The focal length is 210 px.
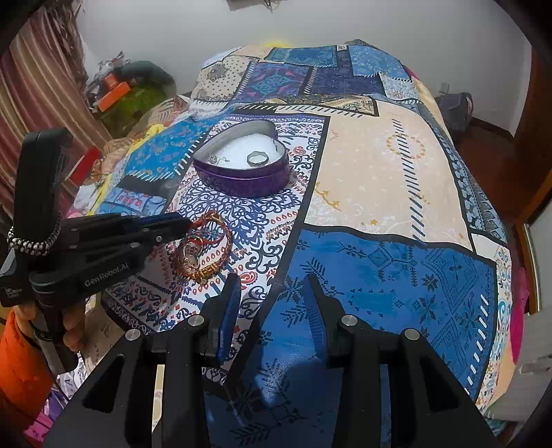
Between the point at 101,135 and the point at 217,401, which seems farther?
the point at 101,135

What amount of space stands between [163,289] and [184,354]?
0.397 ft

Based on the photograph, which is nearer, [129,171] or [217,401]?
[217,401]

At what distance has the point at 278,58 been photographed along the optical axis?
57.3 cm

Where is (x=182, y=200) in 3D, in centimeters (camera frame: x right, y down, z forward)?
(-9.7, -3.1, 22.6)

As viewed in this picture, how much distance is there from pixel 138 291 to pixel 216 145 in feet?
0.576

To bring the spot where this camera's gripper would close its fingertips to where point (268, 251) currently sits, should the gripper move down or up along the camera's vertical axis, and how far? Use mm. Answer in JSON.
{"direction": "up", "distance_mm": 19}

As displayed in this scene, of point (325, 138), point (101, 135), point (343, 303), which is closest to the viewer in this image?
point (343, 303)

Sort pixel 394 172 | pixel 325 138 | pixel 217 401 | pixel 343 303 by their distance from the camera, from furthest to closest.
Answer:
pixel 325 138
pixel 394 172
pixel 343 303
pixel 217 401

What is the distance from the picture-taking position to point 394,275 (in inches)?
4.82

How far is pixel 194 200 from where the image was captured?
0.215 meters

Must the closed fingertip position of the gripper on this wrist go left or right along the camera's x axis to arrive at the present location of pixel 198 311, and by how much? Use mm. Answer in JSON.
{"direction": "left", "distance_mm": 50}

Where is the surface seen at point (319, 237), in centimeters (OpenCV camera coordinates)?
(3.8, 0.7, 15.8)

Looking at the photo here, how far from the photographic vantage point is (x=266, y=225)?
17.4 cm

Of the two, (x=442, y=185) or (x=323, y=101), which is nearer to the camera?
(x=442, y=185)

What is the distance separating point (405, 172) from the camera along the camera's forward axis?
18.6cm

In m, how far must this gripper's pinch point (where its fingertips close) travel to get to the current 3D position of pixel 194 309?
0.059

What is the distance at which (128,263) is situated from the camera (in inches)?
4.50

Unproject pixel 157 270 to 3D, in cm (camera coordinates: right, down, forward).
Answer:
(-10.3, 3.9, 17.6)

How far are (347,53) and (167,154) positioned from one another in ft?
2.164

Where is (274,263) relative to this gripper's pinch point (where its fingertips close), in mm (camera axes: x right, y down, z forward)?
(3, -12, 20)

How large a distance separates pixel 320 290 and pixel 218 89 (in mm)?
640

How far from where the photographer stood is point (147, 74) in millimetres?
1129

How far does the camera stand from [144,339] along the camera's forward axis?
0.211ft

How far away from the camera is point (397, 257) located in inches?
5.19

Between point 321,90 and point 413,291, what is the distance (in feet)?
1.635

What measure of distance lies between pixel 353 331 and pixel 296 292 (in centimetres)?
6.0
